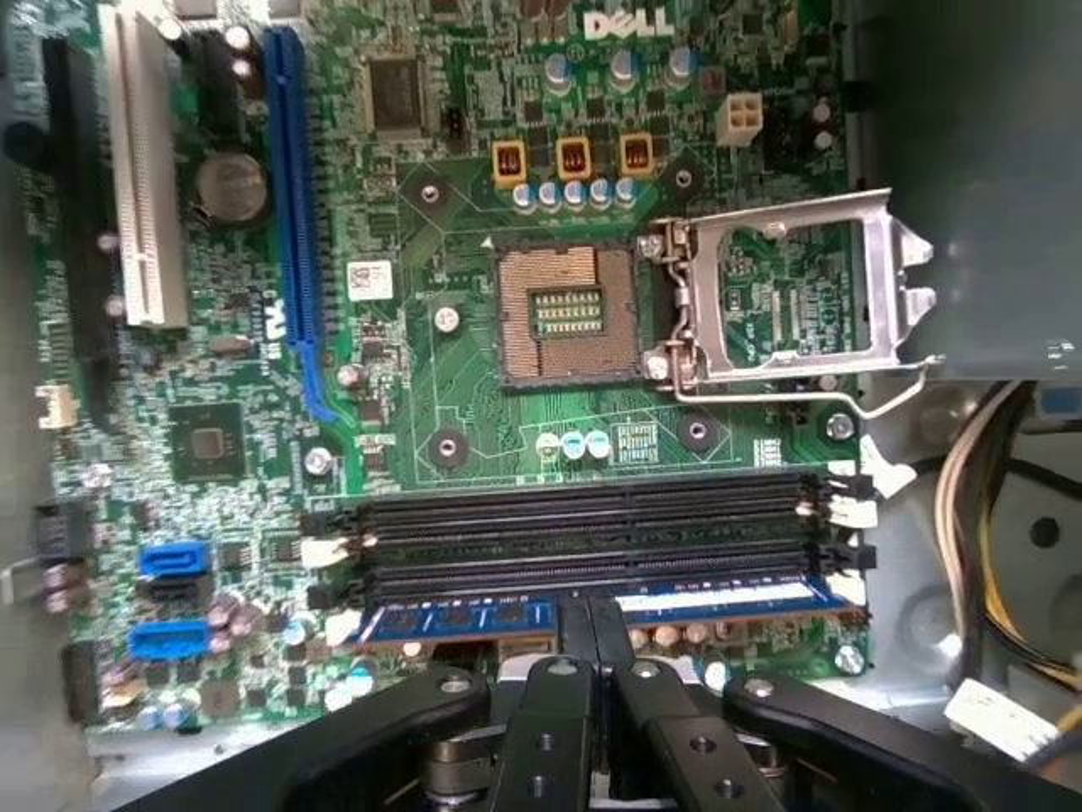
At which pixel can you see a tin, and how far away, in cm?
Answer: Not visible.
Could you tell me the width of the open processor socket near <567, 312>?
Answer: 3.9 centimetres.
